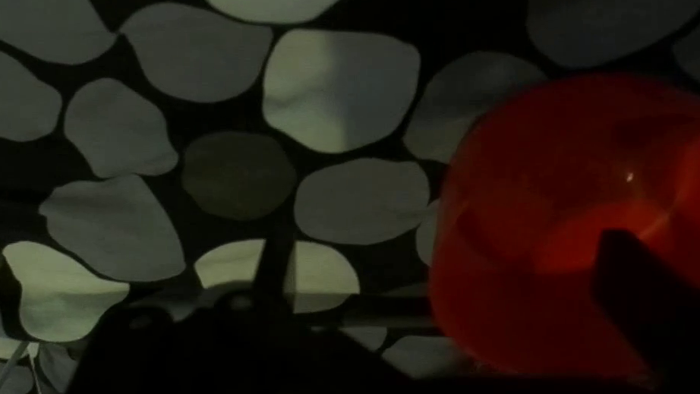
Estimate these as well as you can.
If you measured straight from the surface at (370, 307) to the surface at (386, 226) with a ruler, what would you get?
Roughly 6.9 centimetres.
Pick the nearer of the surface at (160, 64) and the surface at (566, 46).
The surface at (566, 46), it seems.
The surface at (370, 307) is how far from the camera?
Its depth is about 29.3 centimetres.
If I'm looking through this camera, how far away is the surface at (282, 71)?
About 18.8 centimetres from the camera.
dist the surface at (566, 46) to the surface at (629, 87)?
I get 2.1 centimetres.
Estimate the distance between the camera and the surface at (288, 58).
18.4 centimetres from the camera.
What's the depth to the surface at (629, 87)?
That's 16.1 centimetres.
